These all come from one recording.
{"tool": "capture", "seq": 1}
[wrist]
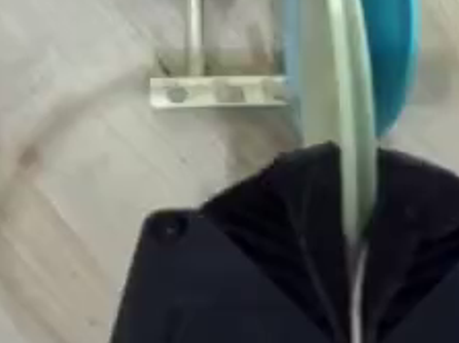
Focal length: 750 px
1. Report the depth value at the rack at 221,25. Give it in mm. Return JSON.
{"value_mm": 413}
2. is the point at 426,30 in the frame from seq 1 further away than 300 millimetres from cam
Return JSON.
{"value": true}
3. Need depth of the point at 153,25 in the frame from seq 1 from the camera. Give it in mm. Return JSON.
{"value_mm": 411}
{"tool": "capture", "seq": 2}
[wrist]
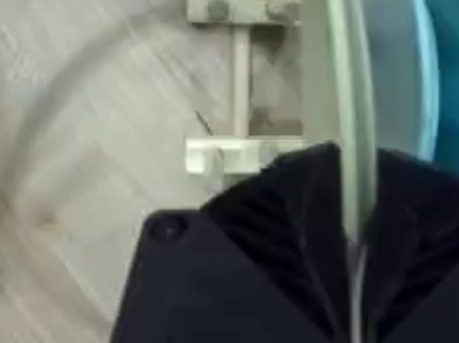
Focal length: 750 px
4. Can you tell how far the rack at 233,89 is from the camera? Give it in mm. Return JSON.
{"value_mm": 345}
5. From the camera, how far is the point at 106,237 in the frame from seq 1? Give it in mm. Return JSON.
{"value_mm": 425}
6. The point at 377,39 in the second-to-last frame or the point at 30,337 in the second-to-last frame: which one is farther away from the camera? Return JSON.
{"value": "point at 30,337 in the second-to-last frame"}
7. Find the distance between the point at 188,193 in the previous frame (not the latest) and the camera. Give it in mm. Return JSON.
{"value_mm": 426}
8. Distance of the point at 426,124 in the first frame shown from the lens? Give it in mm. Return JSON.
{"value_mm": 432}
